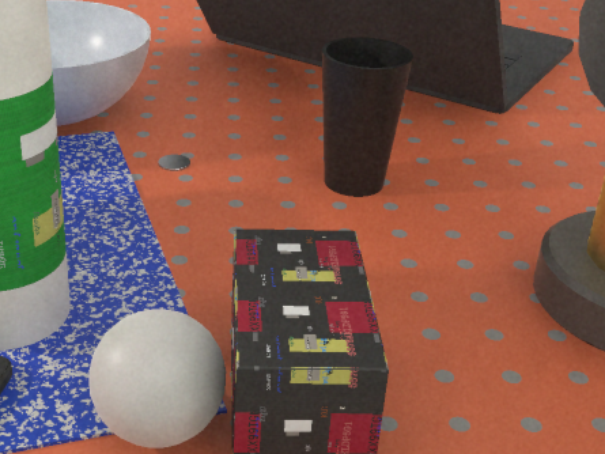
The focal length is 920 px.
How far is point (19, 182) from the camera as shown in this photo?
0.463 m

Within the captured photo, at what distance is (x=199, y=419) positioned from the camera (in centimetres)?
42.9

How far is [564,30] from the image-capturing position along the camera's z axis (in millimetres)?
1061

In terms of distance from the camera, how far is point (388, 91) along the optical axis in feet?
2.108

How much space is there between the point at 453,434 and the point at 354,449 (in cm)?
7.3

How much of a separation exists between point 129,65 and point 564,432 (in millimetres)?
441

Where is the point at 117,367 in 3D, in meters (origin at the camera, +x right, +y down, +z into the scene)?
(-0.085, 0.065, 0.419)

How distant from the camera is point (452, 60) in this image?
806 millimetres

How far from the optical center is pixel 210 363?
43.0 cm

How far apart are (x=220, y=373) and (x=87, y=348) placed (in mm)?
112

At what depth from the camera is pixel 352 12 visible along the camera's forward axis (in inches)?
32.05

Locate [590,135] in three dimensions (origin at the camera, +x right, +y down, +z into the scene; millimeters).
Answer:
(252, -80, 814)

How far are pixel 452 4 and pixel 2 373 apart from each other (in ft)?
1.508

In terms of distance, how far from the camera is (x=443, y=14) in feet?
2.478

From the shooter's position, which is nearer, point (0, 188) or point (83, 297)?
point (0, 188)
